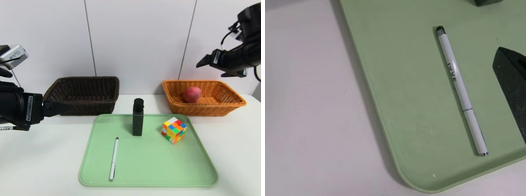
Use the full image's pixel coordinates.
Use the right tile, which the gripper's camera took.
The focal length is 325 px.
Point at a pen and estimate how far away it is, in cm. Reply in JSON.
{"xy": [461, 90], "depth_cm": 33.0}
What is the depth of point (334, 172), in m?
0.30
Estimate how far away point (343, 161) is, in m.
0.31
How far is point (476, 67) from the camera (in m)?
0.34
